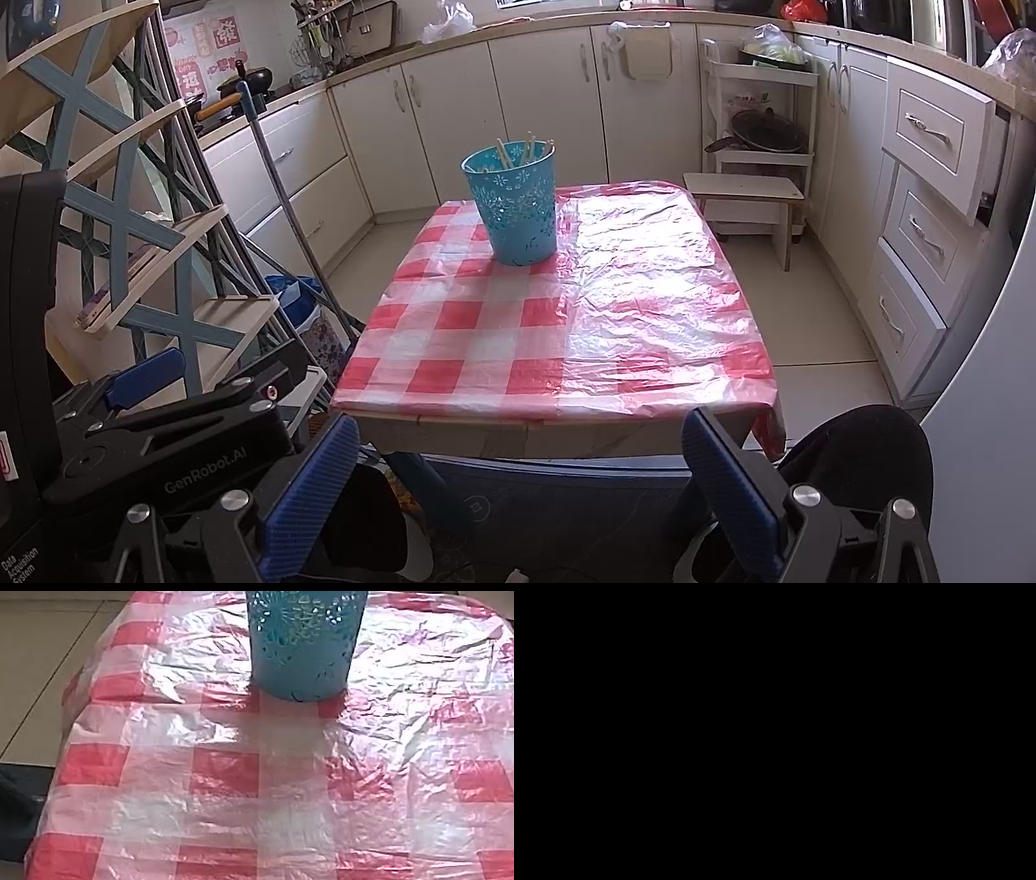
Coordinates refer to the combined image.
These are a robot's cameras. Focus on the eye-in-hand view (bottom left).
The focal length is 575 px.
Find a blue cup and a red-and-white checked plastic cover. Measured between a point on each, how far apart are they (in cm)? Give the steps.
Blue cup: pixel (308, 604), depth ~ 48.7 cm
Red-and-white checked plastic cover: pixel (392, 809), depth ~ 44.5 cm
Difference in the image plane ~ 18.5 cm
Depth difference = 48.7 - 44.5 = 4.2 cm
Distance = sqrt(difference in the image plane**2 + depth difference**2) = sqrt(18.5**2 + 4.2**2) = 19.0 cm
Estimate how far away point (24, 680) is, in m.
1.387
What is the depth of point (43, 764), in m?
1.158
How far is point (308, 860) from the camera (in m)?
0.408
